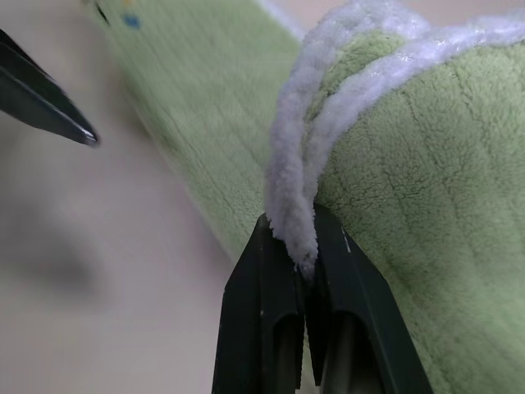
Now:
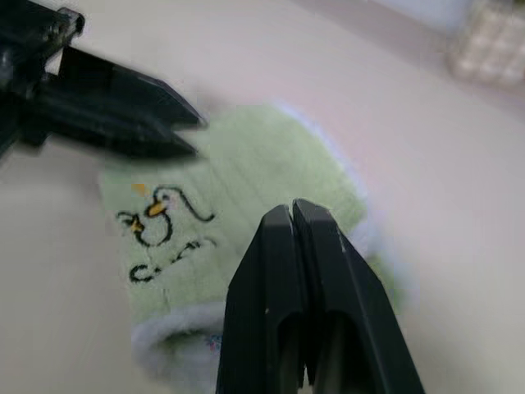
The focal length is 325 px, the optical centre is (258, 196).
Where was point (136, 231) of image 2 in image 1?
moved
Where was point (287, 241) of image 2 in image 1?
on the gripper
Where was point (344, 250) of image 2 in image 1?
on the gripper
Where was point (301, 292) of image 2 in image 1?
on the gripper
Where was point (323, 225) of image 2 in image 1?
on the gripper
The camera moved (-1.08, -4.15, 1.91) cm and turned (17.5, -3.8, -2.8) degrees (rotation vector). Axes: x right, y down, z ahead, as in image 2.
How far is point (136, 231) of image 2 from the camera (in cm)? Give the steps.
In image 1: it moved, so can't triangulate
Depth ≈ 14.8 cm
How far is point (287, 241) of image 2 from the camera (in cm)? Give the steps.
In image 1: it moves with the camera, so can't triangulate
Depth ≈ 7.2 cm
